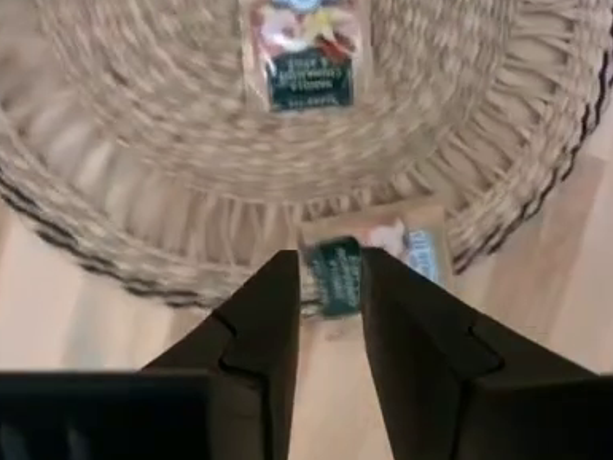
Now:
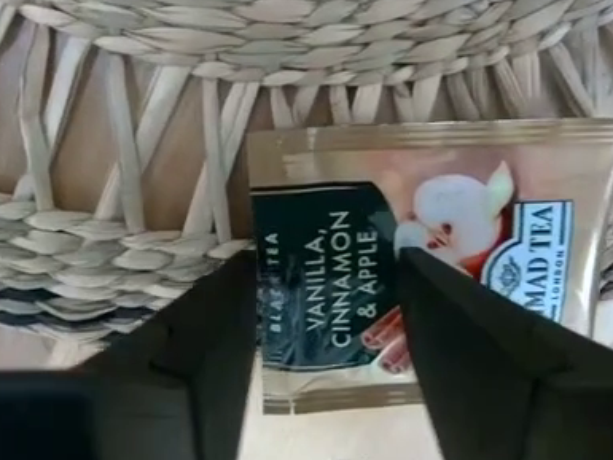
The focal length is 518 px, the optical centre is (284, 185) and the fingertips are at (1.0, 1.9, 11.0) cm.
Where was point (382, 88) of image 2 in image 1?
[349, 197]
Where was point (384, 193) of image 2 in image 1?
[356, 238]
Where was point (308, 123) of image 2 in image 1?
[324, 215]
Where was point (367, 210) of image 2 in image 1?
[350, 246]
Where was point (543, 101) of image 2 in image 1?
[413, 189]
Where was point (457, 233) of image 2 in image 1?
[389, 246]
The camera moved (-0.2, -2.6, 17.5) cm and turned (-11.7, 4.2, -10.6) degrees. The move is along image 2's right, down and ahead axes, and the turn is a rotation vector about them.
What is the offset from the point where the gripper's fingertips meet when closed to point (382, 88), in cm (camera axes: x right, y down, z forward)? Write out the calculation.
Match in image 1: (349, 197)
Lens distortion: small
Without the rotation = (349, 197) rotated by (11.7, -4.2, 10.6) degrees = (318, 99)
Disparity in x = 318 - 382 = -64 px
Pixels from centre = 318 - 284 = 34 px
Depth = (focal length * move right - pixels from centre * move ahead) / disparity = (518 * (-0.2) - 34 * 17.5) / (-64) = (-103.6 - 595) / (-64) = -698.6 / (-64) = 10.9 cm
Right of the camera = (x - centre x) * depth / focal length = (382 - 284) * 10.9 / 518 = 2.1 cm
Down from the camera = (y - centre y) * depth / focal length = (88 - 185) * 10.9 / 518 = -2.0 cm
Offset = (right, down, depth) - fingertips = (2.1, -2.0, 10.9) - (1.0, 1.9, 11.0) = (1.1, -3.9, -0.1) cm
Between the fingers? no
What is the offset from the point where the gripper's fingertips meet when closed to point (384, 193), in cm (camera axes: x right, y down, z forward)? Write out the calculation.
Match in image 1: (356, 238)
Lens distortion: small
Without the rotation = (356, 238) rotated by (11.7, -4.2, 10.6) degrees = (316, 141)
Disparity in x = 316 - 384 = -68 px
Pixels from centre = 316 - 284 = 32 px
Depth = (focal length * move right - pixels from centre * move ahead) / disparity = (518 * (-0.2) - 32 * 17.5) / (-68) = (-103.6 - 560) / (-68) = -663.6 / (-68) = 9.8 cm
Right of the camera = (x - centre x) * depth / focal length = (384 - 284) * 9.8 / 518 = 1.9 cm
Down from the camera = (y - centre y) * depth / focal length = (193 - 185) * 9.8 / 518 = 0.2 cm
Offset = (right, down, depth) - fingertips = (1.9, 0.2, 9.8) - (1.0, 1.9, 11.0) = (0.9, -1.7, -1.2) cm
Between the fingers? no
